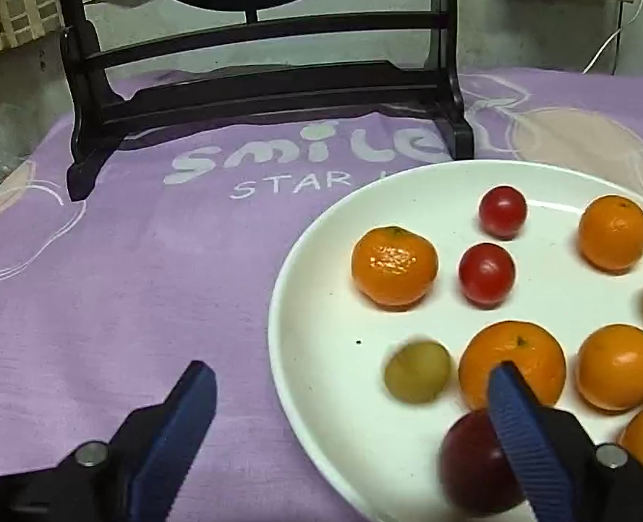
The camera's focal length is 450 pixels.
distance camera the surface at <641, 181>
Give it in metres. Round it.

0.29 metres

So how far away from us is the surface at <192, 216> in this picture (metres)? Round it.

0.30 metres

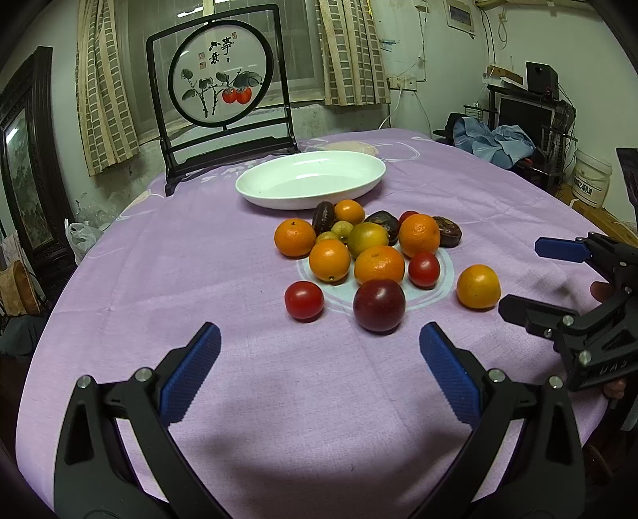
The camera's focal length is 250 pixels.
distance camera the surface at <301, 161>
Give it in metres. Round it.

0.49 metres

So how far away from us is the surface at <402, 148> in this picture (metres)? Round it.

0.54 metres

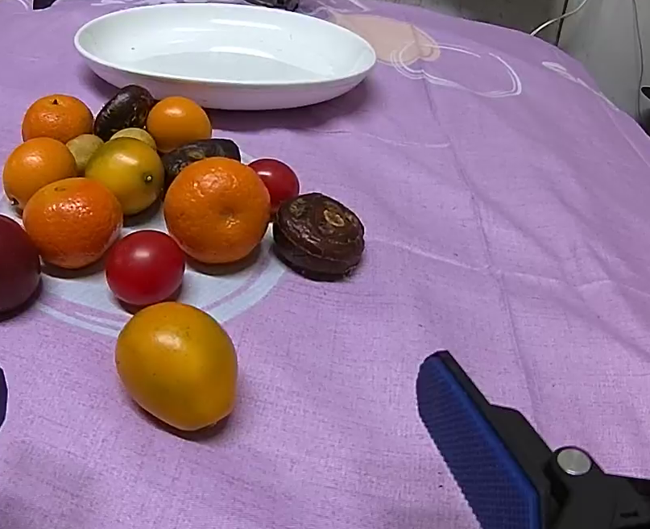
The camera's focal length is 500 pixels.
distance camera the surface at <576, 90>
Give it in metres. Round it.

0.52 metres

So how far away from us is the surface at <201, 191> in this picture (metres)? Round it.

0.19 metres

